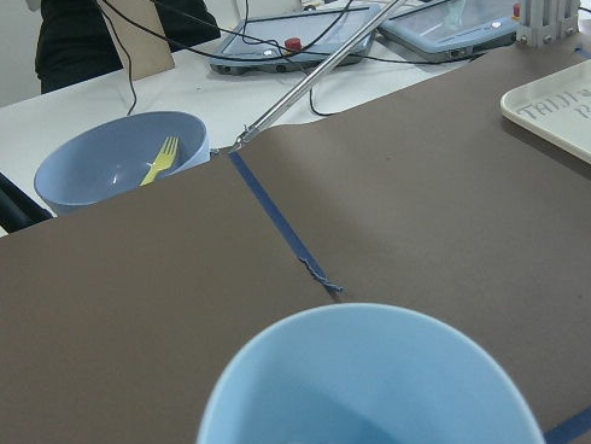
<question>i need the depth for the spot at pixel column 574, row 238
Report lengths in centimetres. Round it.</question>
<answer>roughly 39 cm</answer>
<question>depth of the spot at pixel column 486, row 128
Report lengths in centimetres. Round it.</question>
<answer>roughly 52 cm</answer>
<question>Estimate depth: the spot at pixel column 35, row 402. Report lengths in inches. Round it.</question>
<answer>roughly 14 in</answer>
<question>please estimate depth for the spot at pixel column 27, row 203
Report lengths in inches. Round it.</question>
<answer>roughly 23 in</answer>
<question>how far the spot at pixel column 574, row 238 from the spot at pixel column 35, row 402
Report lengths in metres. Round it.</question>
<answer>roughly 0.38 m</answer>
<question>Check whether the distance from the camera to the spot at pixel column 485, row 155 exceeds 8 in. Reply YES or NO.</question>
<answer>YES</answer>
